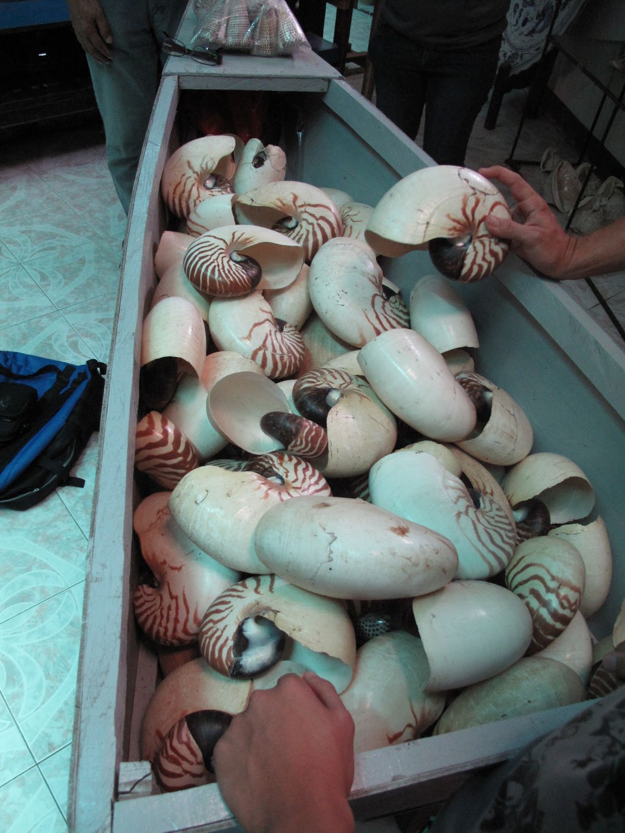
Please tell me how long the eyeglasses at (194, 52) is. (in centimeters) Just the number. 11
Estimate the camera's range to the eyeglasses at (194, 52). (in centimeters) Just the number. 128
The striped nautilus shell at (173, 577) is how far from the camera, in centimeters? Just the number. 76
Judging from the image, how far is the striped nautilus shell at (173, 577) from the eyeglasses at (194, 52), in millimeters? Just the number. 972
